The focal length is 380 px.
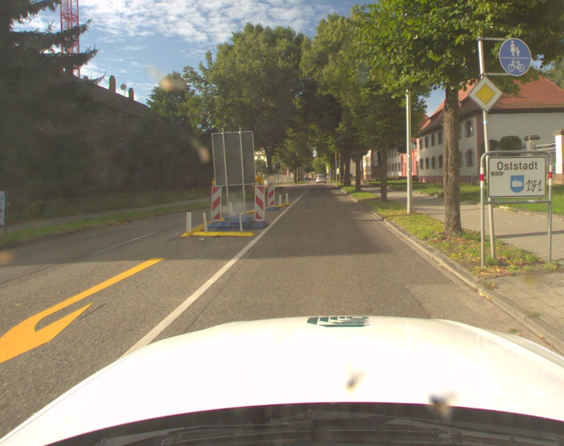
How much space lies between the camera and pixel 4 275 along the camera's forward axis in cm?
690

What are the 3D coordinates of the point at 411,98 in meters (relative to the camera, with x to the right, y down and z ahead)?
(5.17, -4.85, 13.97)

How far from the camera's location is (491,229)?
8439 millimetres

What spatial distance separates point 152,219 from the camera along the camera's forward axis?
15343 mm

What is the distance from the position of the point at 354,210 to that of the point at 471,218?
5.77 m

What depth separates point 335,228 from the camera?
10703mm

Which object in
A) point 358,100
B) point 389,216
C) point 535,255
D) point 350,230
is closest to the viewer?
point 535,255

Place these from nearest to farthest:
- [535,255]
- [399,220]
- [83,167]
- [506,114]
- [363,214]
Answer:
[535,255], [399,220], [363,214], [83,167], [506,114]

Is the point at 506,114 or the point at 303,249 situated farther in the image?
the point at 506,114

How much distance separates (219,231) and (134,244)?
2046mm

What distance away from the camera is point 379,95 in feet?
47.5

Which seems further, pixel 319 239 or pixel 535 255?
pixel 319 239

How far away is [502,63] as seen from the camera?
523 cm

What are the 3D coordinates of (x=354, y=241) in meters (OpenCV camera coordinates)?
(1.70, 0.40, 8.63)

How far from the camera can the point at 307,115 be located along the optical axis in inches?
1715

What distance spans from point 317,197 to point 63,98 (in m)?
14.7

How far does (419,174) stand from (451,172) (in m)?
51.8

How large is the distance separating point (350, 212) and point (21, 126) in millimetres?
14637

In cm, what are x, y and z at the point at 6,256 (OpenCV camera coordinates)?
(-551, 60, 870)

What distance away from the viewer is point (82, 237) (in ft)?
36.5

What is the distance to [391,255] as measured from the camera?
6894mm

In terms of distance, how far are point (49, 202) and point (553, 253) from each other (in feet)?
57.2

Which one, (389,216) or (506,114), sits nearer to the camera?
(389,216)
